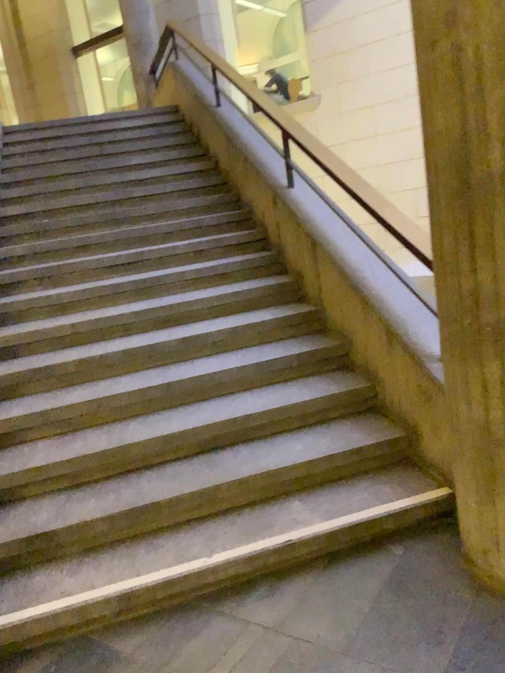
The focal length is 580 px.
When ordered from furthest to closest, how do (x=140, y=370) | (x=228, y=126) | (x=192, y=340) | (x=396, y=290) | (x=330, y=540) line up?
1. (x=228, y=126)
2. (x=192, y=340)
3. (x=140, y=370)
4. (x=396, y=290)
5. (x=330, y=540)

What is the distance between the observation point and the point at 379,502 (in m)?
2.45

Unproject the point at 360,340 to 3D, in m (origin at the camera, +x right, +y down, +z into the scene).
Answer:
(0.57, 0.02, 3.09)

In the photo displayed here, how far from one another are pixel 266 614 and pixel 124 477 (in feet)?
3.16

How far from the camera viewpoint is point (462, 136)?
67.8 inches

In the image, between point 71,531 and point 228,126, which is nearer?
point 71,531

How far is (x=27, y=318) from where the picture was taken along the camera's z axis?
11.9 ft

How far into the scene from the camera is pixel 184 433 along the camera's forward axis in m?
2.79

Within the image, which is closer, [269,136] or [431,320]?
[431,320]

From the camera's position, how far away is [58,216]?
15.4ft

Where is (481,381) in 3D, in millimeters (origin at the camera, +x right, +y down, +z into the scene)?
(733, 144, 1873)

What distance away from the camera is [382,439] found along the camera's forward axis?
277 centimetres

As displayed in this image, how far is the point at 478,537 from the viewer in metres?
2.06

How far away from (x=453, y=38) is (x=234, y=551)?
1909 millimetres

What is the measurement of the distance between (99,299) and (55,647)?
2199 mm

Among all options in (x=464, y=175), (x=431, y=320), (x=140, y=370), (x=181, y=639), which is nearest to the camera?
(x=464, y=175)

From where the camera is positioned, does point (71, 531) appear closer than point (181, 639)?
No

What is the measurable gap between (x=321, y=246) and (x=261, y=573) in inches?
74.3

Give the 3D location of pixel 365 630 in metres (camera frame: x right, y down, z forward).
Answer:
(0.38, 0.98, 1.95)

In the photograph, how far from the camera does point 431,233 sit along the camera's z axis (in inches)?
74.9

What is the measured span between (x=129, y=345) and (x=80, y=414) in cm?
55

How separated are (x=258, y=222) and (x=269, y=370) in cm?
154

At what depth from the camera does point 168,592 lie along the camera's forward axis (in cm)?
222
